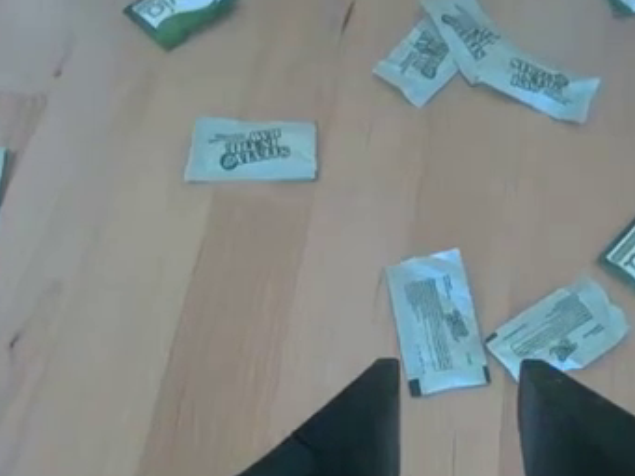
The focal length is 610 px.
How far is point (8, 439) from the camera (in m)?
0.24
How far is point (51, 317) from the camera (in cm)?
25.6
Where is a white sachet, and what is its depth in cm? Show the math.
Location: (432, 318)
Opposite edges: (423, 255), (449, 388)
Span in the image = sqrt((449 - 423)**2 + (388 - 255)**2) = 136 px
Actual span ~ 6.1 cm
Depth = focal length * actual span / span in the image = 610 * 6.1 / 136 = 27.4 cm
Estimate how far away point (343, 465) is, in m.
0.07
